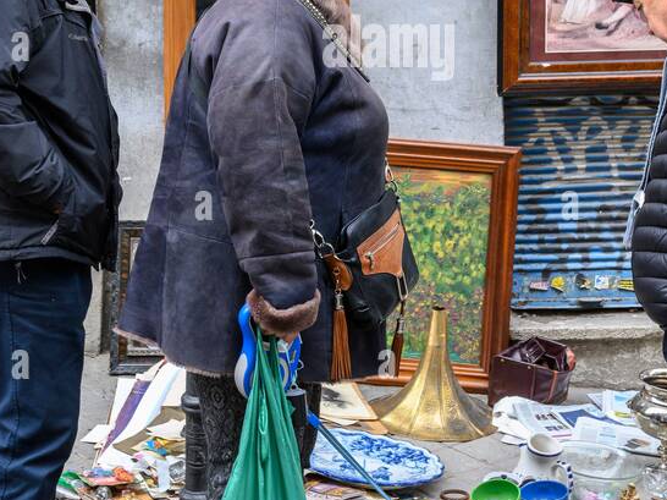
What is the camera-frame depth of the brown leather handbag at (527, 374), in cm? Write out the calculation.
Opposite edges: (490, 370), (573, 370)
Physical size across the line of sight ≈ 34.2 cm
Apparent size = 573 - 490 = 83 px
Focal length ≈ 1370 px
Depth = focal length * physical size / apparent size = 1370 * 34.2 / 83 = 564.5 cm
